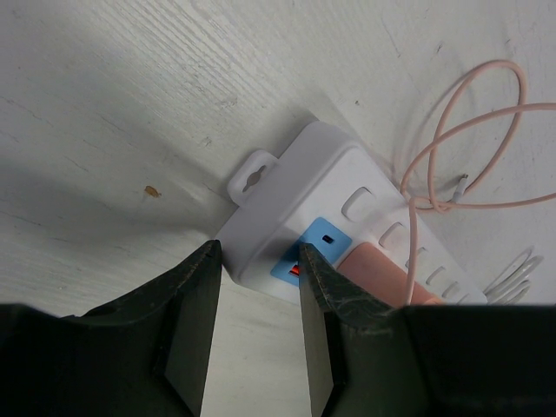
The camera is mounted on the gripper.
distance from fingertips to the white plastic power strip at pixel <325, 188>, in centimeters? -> 3.9 centimeters
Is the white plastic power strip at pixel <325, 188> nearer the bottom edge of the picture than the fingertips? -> no
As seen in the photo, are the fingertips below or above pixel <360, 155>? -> below
